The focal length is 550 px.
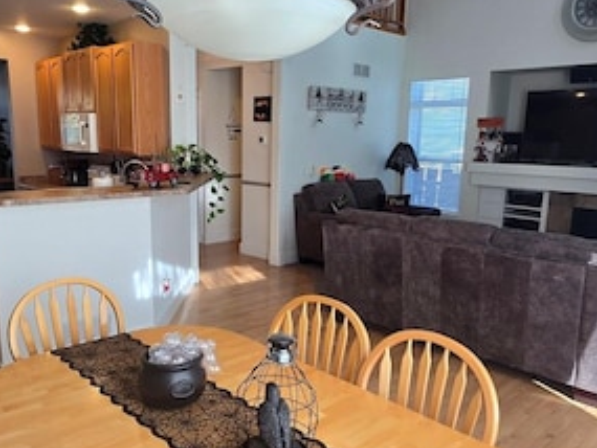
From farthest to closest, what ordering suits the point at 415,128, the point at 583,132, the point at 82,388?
the point at 415,128 → the point at 583,132 → the point at 82,388

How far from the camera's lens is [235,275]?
5.69 metres

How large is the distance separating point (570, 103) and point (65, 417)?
20.9 ft

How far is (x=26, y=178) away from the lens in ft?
20.8

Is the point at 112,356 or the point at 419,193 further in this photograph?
the point at 419,193

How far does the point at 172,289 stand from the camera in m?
4.24

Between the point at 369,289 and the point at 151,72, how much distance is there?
2758 millimetres

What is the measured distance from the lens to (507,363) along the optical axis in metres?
3.40

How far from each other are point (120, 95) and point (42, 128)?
1.89 m

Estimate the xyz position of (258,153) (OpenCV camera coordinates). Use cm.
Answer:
(-47, -80, 642)

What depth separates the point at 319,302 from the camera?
2013 mm

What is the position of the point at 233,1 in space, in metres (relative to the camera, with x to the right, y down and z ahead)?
(-0.13, -0.43, 1.07)

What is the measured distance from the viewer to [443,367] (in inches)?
63.4

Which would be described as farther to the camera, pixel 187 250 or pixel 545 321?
pixel 187 250

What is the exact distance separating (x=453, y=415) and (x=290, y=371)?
1.59 ft

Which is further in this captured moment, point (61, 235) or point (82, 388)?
point (61, 235)

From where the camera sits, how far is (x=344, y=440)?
1.40m

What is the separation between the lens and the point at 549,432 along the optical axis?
2.80 metres

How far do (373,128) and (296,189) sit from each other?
1.61 m

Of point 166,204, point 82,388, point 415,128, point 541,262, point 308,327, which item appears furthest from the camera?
point 415,128

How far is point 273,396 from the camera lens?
1.25 m

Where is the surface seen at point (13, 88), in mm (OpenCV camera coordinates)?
(-3250, -1523, 6247)

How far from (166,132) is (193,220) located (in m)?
1.00
